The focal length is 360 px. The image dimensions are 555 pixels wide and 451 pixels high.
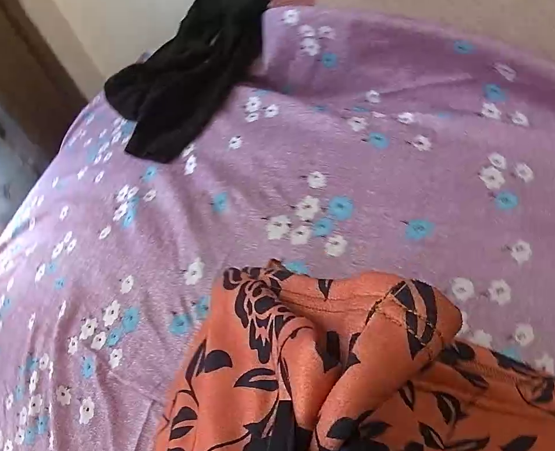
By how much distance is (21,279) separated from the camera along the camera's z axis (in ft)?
1.51

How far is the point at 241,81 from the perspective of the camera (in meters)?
0.51

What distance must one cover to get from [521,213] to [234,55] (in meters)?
0.44

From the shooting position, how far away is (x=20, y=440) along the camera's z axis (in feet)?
0.88

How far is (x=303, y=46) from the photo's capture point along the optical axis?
0.44 metres

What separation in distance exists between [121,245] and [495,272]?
0.39 meters

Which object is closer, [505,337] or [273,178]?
[505,337]

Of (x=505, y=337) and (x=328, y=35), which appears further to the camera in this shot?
(x=328, y=35)

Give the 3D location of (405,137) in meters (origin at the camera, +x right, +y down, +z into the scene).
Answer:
(0.129, -0.098, 0.353)

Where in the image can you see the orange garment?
[479,429]

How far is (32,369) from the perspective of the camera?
0.33 meters

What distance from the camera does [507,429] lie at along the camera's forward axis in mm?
143

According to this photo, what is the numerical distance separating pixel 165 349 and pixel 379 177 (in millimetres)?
251

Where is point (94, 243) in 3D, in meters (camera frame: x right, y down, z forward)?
(-0.240, 0.011, 0.428)

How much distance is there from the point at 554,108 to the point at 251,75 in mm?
403

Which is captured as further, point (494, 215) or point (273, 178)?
point (273, 178)

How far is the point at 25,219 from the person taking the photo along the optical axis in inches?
23.15

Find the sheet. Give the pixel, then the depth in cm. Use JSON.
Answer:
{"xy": [363, 138], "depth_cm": 37.0}

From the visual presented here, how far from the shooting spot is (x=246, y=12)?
48.9cm
